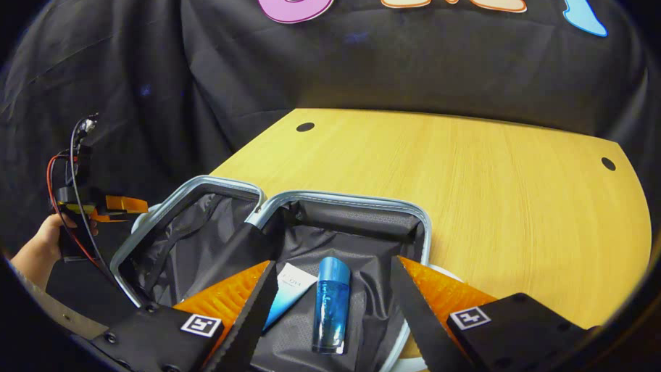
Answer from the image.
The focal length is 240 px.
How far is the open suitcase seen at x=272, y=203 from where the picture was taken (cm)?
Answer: approximately 33 cm
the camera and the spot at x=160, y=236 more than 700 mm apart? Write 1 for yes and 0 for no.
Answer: 0
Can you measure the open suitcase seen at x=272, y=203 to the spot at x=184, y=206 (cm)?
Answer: approximately 23 cm
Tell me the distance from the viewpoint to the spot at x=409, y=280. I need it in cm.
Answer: approximately 12 cm
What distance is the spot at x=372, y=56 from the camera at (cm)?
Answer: approximately 52 cm
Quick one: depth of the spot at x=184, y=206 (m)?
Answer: approximately 0.41 m
